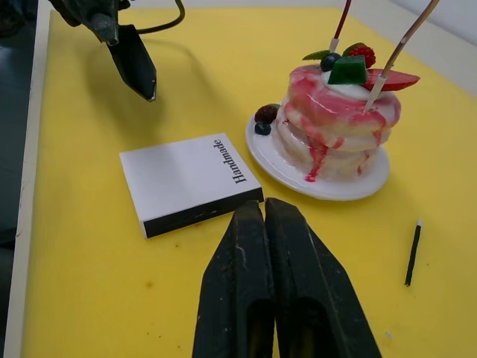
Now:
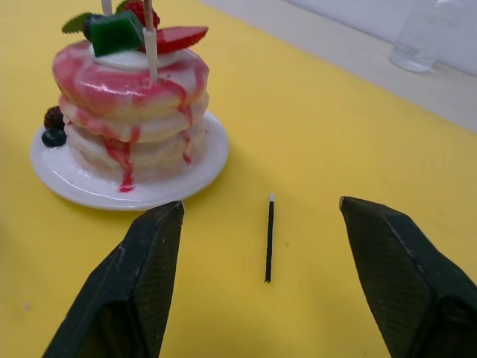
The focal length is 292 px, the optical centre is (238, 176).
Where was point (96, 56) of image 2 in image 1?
[328, 83]
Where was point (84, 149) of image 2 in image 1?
[291, 143]
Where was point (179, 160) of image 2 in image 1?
[354, 170]
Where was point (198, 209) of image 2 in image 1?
[354, 212]
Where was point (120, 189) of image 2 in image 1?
[305, 179]
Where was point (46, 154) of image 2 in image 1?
[255, 138]
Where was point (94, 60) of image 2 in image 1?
[325, 85]
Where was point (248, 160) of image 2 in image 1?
[400, 186]
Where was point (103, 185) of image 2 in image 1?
[294, 172]
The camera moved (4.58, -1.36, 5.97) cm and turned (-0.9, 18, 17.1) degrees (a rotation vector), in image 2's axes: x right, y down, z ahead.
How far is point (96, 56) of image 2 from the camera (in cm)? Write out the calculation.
Match in image 1: (328, 83)
Lens distortion: small
Without the rotation = (328, 83) rotated by (0.9, -18, -17.1) degrees = (204, 72)
Parallax in x = 204 - 96 = 108 px
Pixels from centre = 204 - 238 = -34 px
Depth = (focal length × move right - pixels from centre × move ahead) / parallax = (292 × 4.58 - (-34) × 5.97) / 108 = (1337.36 - (-202.98)) / 108 = 1540.34 / 108 = 14.3 cm
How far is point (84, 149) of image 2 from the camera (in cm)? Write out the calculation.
Match in image 1: (291, 143)
Lens distortion: small
Without the rotation = (291, 143) rotated by (0.9, -18, -17.1) degrees = (187, 138)
Parallax in x = 187 - 84 = 103 px
Pixels from centre = 187 - 238 = -51 px
Depth = (focal length × move right - pixels from centre × move ahead) / parallax = (292 × 4.58 - (-51) × 5.97) / 103 = (1337.36 - (-304.47)) / 103 = 1641.83 / 103 = 15.9 cm
